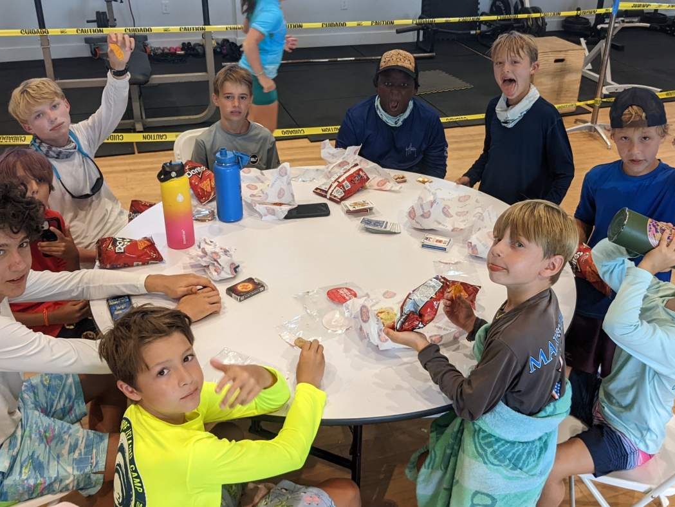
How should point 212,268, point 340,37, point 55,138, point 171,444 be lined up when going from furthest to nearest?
point 340,37 → point 55,138 → point 212,268 → point 171,444

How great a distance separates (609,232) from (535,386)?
60cm

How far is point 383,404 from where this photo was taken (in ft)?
5.55

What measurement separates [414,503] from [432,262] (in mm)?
881

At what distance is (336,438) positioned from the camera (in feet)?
8.90

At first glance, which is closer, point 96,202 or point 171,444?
point 171,444

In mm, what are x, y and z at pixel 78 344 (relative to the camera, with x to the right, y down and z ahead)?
(-686, 243, 1838)

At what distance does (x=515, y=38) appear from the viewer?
9.59 ft

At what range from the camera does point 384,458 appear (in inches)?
103

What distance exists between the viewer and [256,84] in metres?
4.20

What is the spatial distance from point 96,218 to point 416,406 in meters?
1.79

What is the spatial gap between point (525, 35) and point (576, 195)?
5.89 ft

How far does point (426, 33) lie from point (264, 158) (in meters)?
5.51

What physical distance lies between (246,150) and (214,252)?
1.13 metres

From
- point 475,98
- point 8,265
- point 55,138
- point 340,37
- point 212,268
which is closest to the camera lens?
point 8,265

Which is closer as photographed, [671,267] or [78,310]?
[671,267]

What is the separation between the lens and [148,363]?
155 centimetres

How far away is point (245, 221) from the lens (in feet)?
8.40

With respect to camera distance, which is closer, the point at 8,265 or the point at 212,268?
the point at 8,265

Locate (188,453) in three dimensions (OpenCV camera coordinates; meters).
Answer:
(-0.33, 0.44, 1.52)

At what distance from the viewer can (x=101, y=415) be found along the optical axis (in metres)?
2.35

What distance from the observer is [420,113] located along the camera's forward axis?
3.30m

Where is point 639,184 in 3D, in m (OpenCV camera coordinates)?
(1.11, -0.25, 2.45)
